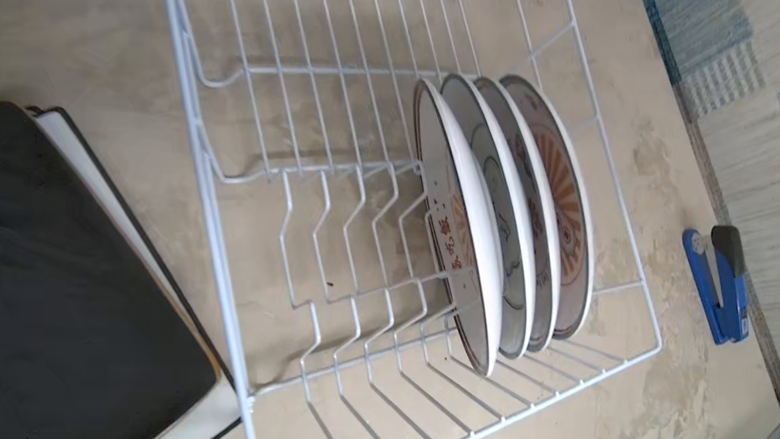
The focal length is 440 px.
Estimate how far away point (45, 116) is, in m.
0.27
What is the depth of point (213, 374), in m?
0.29
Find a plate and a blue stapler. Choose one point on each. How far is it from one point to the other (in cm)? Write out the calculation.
Plate: pixel (474, 248), depth ≈ 23.0 cm
Blue stapler: pixel (721, 287), depth ≈ 60.1 cm
Difference in the image plane ≈ 36.4 cm
Depth difference = 60.1 − 23.0 = 37.1 cm
Total distance = √(difference in the image plane² + depth difference²) = √(36.4² + 37.1²) = 52.0 cm
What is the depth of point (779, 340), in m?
0.71
